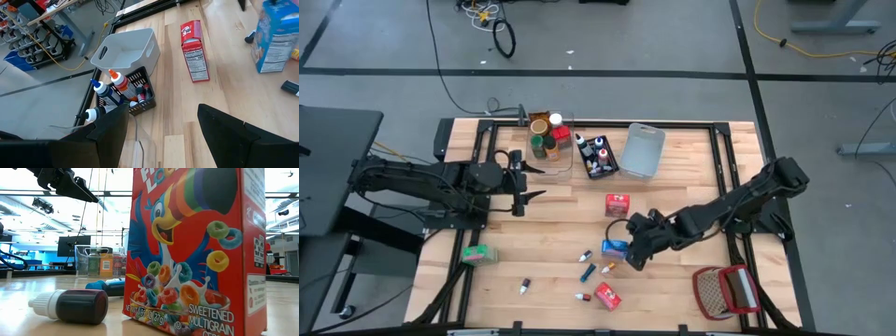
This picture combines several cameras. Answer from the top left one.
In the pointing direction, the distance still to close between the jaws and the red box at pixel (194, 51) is 0.198 m.
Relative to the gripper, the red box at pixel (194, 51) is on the right.
